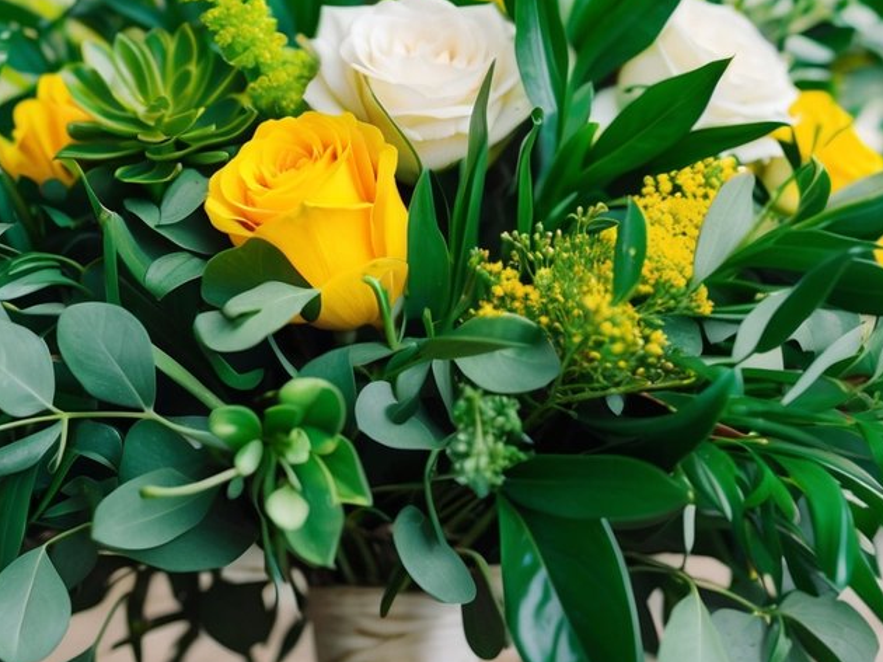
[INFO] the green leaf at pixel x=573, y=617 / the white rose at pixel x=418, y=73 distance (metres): 0.168
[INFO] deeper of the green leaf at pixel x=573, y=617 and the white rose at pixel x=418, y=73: white rose
